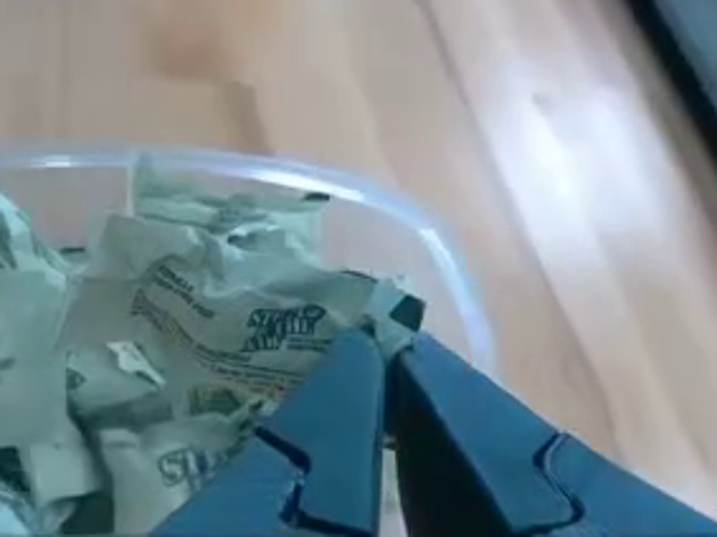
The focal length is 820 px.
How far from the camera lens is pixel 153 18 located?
276 mm

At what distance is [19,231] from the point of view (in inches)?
6.24

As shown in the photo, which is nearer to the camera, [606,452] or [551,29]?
[606,452]

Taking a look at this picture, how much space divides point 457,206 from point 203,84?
0.099 m

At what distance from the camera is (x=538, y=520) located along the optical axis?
2.51 inches

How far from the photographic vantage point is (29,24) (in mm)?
251

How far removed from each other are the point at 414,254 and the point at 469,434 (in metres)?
0.142

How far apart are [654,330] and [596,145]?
0.287ft

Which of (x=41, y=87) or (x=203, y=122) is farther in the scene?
(x=203, y=122)

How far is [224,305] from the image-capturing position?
6.42 inches

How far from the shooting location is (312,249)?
0.186m

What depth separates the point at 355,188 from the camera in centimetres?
21.7

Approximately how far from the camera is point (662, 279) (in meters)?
0.331

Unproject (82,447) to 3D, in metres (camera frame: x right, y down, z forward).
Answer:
(-0.052, 0.034, 0.155)

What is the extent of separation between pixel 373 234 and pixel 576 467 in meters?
0.147

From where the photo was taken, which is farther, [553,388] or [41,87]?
[553,388]

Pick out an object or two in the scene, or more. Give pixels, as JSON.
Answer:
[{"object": "clear bin", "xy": [153, 366]}]

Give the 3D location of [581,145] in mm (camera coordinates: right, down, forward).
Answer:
(94, -52, 352)
